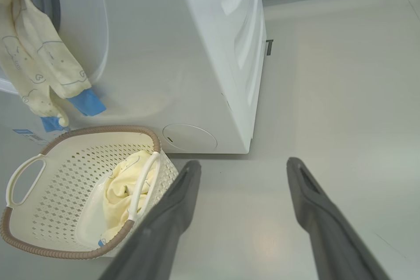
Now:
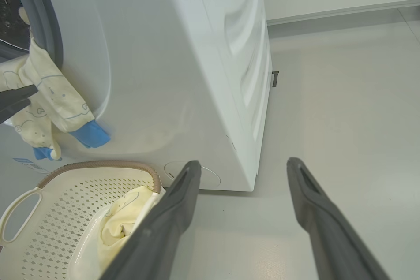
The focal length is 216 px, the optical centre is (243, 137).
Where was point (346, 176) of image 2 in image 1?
[336, 138]
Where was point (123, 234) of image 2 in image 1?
[126, 194]
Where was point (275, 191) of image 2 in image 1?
[268, 153]
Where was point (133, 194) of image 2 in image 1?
[134, 157]
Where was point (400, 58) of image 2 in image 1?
[394, 25]
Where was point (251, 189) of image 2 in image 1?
[246, 151]
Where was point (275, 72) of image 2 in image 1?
[269, 41]
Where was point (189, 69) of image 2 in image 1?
[184, 25]
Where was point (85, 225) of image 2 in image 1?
[89, 191]
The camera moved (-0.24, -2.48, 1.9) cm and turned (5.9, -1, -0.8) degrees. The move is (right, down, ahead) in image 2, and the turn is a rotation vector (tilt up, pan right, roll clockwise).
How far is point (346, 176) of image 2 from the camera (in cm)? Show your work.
Same point in image 1: (336, 138)
Lens distortion: small
Without the rotation = (336, 138) rotated by (-5.9, 1, 0.8) degrees = (341, 162)
Disparity in y = 162 − 176 = -14 px
Pixels from centre = 162 − 137 = 25 px
Depth = (focal length × move down − pixels from centre × move ahead) ÷ disparity = (216 × (-2.48) − 25 × 1.9) ÷ (-14) = (-535.68 − 47.5) ÷ (-14) = -583.18 ÷ (-14) = 41.7 cm
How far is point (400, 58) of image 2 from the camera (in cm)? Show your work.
Same point in image 1: (394, 25)
Lens distortion: too large to triangulate
Depth by eye ≈ 61.0 cm
